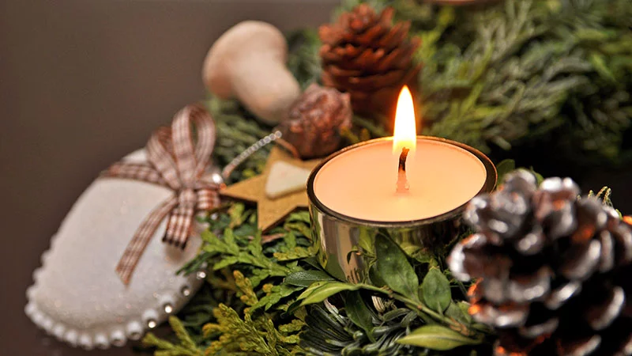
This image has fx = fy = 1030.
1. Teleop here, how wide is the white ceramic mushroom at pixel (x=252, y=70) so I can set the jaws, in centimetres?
2.4 centimetres
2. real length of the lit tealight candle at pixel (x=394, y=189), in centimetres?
3.8 centimetres
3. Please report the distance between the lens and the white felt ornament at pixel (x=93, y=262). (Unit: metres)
0.258 metres
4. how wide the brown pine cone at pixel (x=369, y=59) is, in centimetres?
2.7 centimetres
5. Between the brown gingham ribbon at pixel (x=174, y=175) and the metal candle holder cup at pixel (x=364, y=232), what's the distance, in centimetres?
8.2 centimetres
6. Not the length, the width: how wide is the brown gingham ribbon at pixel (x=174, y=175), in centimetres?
2.8 centimetres
